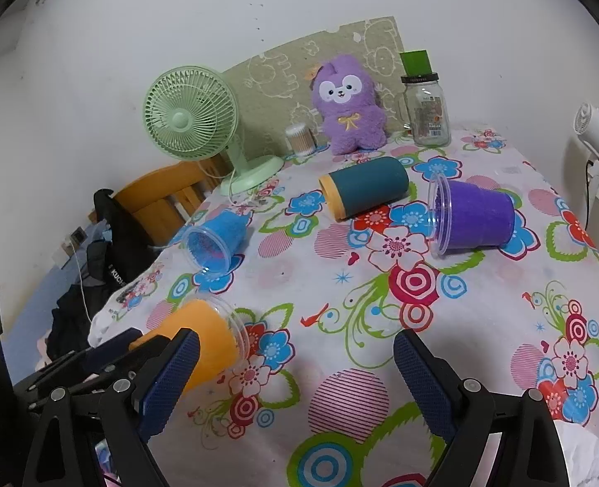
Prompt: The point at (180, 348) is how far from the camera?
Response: About 8.9cm.

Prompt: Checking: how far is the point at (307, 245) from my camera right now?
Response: It's about 31.3cm away.

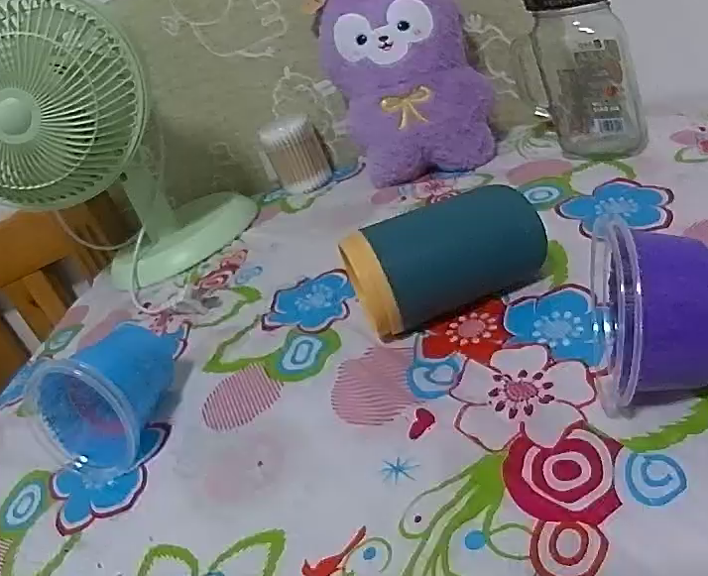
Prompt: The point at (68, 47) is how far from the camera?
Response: About 43.9cm.

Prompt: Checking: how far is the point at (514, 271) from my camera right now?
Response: It's about 32.9cm away.

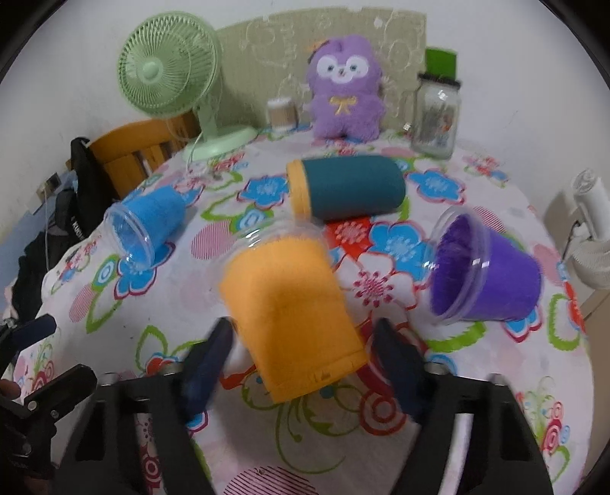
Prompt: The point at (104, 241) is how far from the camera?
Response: About 26.4cm.

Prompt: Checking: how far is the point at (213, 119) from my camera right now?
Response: It's about 40.2cm away.

